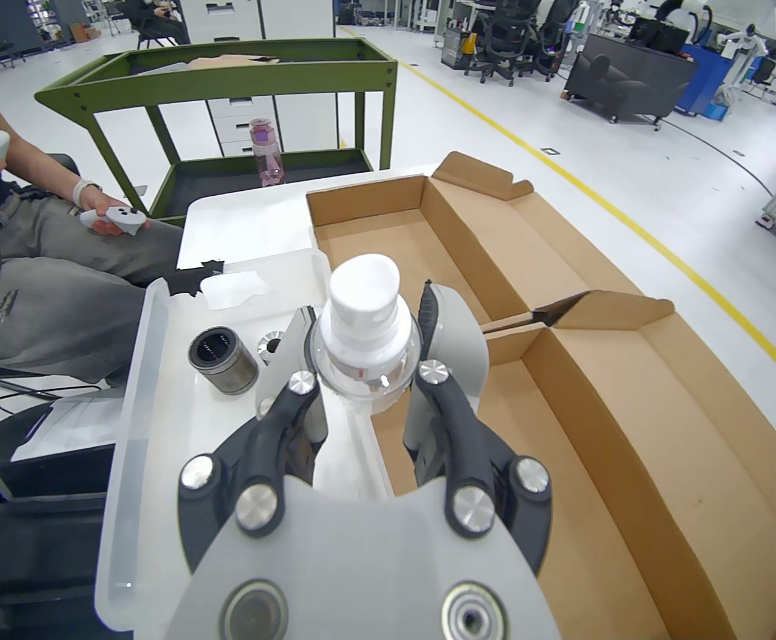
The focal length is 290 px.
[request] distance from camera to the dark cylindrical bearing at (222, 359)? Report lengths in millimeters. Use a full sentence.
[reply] Along the camera's viewing axis, the dark cylindrical bearing at (222, 359) is 284mm out.
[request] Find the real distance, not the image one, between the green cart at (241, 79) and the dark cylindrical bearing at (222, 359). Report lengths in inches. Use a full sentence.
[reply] A straight line from the green cart at (241, 79) to the dark cylindrical bearing at (222, 359) would be 22.6in long.
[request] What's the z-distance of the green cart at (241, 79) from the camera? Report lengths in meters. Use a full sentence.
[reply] From where the picture was taken, the green cart at (241, 79) is about 0.544m away.
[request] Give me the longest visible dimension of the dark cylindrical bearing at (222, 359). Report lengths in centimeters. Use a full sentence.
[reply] The physical length of the dark cylindrical bearing at (222, 359) comes to roughly 8.1cm.
